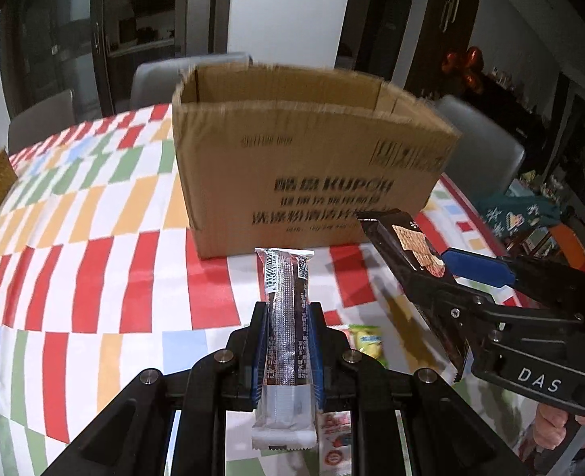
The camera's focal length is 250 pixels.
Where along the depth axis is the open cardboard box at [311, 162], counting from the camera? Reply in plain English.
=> The open cardboard box at [311, 162] sits about 6.7 inches away.
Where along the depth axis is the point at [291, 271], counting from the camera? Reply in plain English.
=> The point at [291, 271] sits about 4.9 inches away.
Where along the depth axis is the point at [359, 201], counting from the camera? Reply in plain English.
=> The point at [359, 201] sits about 8.4 inches away.
